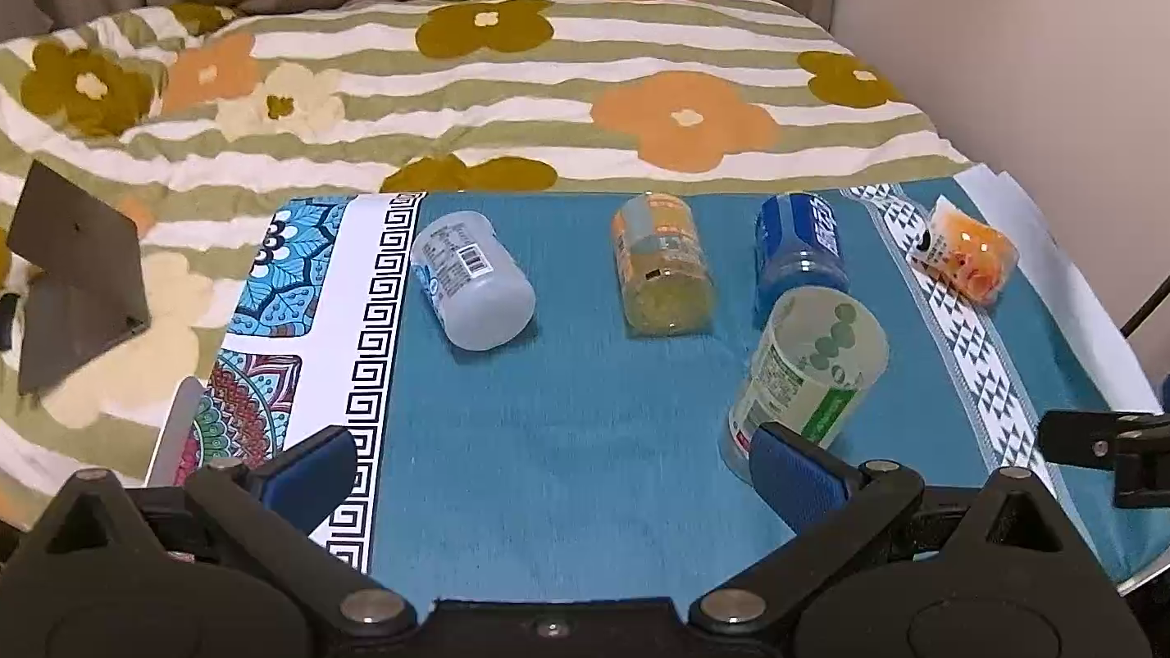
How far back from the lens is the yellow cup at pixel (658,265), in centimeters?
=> Roughly 36.5 cm.
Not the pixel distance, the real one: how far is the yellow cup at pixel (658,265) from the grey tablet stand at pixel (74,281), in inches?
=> roughly 25.2 in
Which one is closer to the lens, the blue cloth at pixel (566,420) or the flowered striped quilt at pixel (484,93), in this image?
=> It's the blue cloth.
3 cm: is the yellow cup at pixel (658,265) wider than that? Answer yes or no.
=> yes
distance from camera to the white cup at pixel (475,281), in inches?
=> It's roughly 13.9 in from the lens.
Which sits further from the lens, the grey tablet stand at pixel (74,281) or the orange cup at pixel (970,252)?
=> The grey tablet stand, I'd say.
